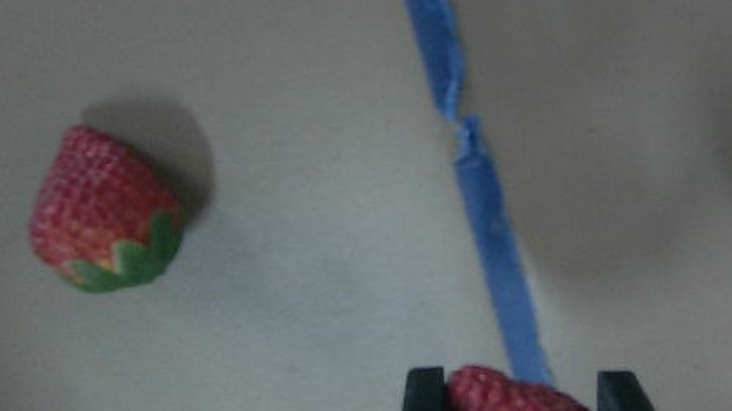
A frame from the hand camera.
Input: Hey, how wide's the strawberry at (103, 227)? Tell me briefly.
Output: Close to 3.1 centimeters.
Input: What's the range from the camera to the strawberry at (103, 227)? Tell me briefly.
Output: 16.4 centimeters or so.
